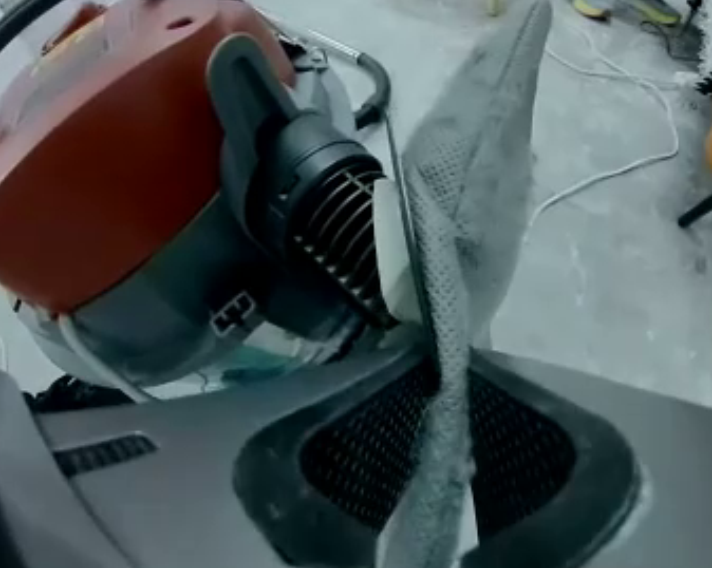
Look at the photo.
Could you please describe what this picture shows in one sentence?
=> A grey, textured piece of fabric stands upright in front of the camera, beside a rounded machine with a red top and dark grey lower body that looks like a vacuum cleaner, with a pale floor and a light-coloured cable behind.
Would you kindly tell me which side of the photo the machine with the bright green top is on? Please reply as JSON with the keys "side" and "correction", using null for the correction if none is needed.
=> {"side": "left", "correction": "The top of the machine is red, not bright green."}
Tell me the distance from the viewpoint to the spot at 347,243. Answer in cm. Roughly is fine.
=> around 12 cm
distance from camera to the cloth near 472,182 (cm)? Roughly is fine.
=> around 10 cm
